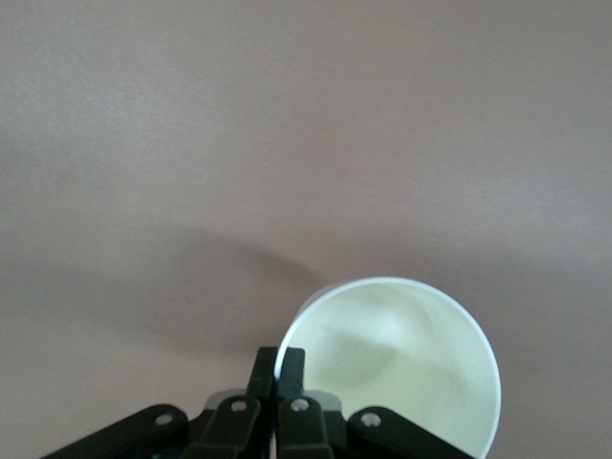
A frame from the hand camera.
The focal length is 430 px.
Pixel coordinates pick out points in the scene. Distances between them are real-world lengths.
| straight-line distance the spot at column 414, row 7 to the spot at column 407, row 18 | 0.3in. |
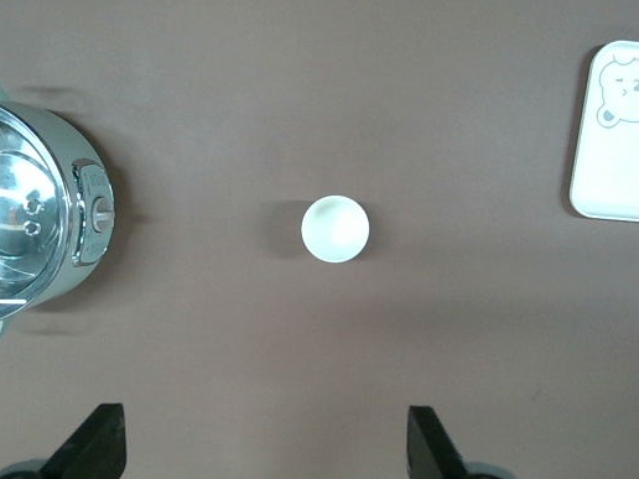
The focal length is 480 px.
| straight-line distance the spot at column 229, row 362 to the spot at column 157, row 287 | 5.5in. |
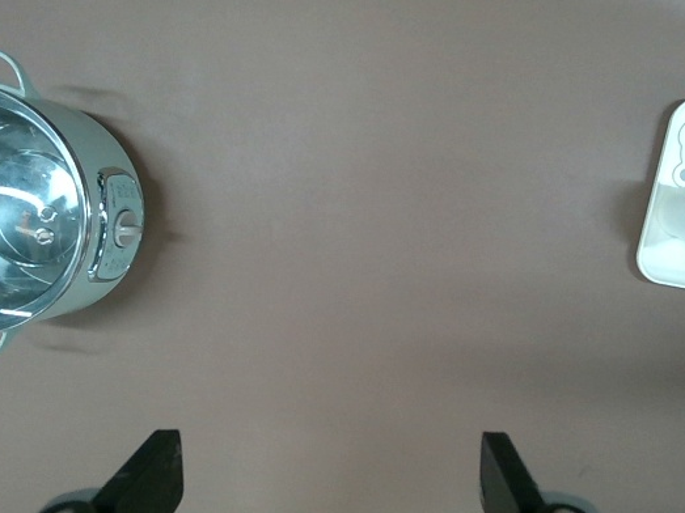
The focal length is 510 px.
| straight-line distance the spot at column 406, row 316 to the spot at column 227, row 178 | 10.8in. |
